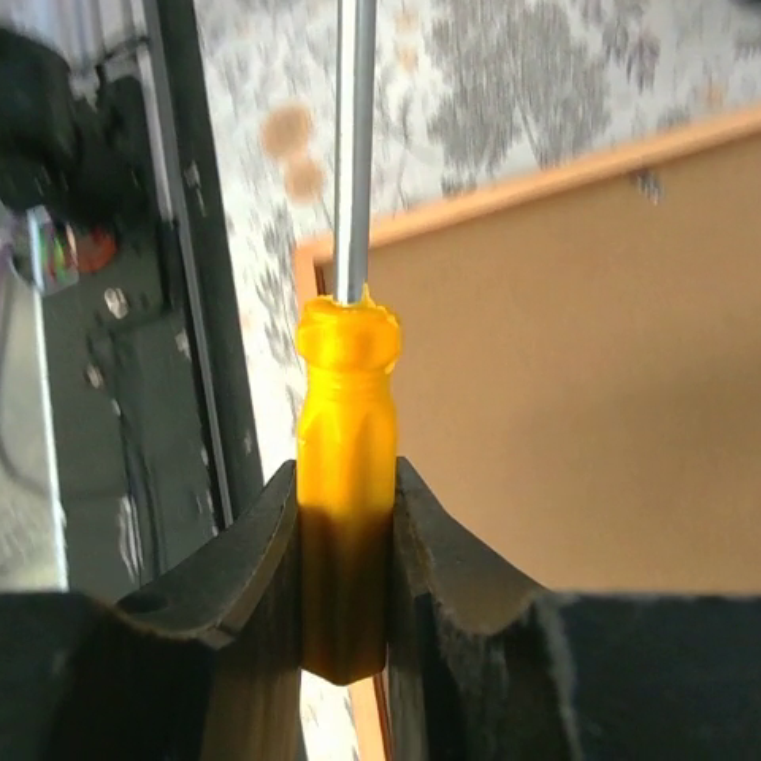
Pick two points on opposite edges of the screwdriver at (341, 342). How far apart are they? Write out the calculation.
Actual span ≈ 1.6 cm
Opposite edges: (297, 342), (398, 342)
Span in pixels = 398 − 297 = 101 px
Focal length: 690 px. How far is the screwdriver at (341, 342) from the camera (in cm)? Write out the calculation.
Depth = focal length × actual span ÷ span in pixels = 690 × 1.6 ÷ 101 = 10.9 cm
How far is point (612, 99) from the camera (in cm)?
38.5
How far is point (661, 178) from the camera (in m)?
0.360
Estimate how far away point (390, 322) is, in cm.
10.4
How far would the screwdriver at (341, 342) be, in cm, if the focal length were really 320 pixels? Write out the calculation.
Depth = focal length × actual span ÷ span in pixels = 320 × 1.6 ÷ 101 = 5.1 cm
